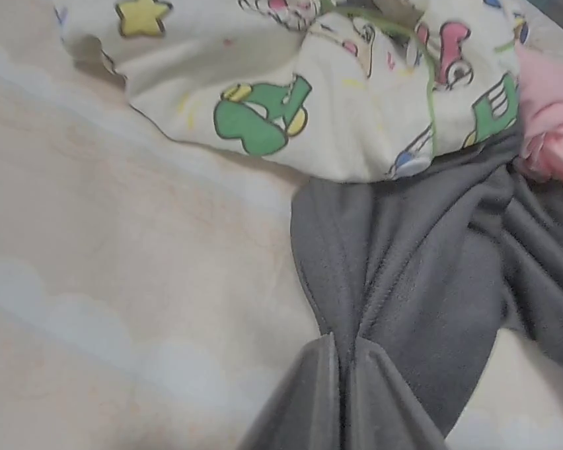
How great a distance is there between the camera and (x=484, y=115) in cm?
11.9

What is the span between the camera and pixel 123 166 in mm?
125

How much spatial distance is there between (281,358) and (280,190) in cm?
6.8

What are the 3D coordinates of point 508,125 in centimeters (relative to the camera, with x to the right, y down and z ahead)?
(10.1, -4.3, 12.7)

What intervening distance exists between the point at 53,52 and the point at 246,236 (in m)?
0.128

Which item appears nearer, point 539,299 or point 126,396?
point 126,396

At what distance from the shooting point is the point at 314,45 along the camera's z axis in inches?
5.31

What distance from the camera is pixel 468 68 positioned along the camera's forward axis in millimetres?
120

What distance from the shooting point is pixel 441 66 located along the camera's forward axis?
127 mm

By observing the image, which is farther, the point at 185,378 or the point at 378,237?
the point at 378,237

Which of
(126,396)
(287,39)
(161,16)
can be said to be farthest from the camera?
(287,39)

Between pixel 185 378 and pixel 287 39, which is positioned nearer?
pixel 185 378

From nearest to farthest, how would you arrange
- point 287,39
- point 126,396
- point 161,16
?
point 126,396
point 161,16
point 287,39

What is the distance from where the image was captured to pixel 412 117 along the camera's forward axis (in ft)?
0.412

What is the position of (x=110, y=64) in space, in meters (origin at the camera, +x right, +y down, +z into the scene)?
(-0.073, -0.062, 0.126)

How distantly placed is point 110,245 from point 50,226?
0.021m

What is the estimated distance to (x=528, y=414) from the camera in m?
0.123

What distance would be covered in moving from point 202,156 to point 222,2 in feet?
0.212

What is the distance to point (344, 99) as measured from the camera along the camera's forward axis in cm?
13.1

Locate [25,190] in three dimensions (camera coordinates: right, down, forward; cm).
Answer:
(-8.9, -0.9, 10.6)

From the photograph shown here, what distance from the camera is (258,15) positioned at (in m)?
0.130

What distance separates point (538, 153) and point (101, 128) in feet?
0.784

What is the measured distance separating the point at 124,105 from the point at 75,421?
4.62 inches
